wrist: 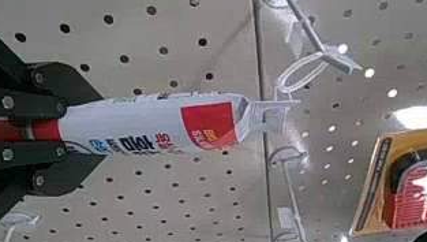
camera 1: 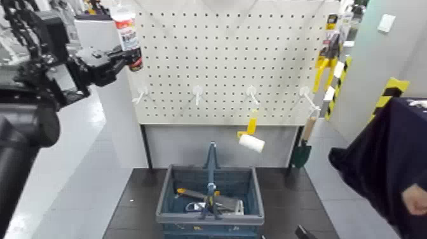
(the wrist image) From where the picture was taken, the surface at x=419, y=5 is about 22.3 cm away.
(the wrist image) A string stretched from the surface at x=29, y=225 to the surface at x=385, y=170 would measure 34.4 cm.
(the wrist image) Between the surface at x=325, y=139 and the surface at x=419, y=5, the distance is 13.9 cm.
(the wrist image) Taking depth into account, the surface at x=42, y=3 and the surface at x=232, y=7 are 12.0 cm apart.
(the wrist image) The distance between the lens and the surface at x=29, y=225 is 31.1 cm.
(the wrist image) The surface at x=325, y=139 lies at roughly 29.9 cm from the camera.
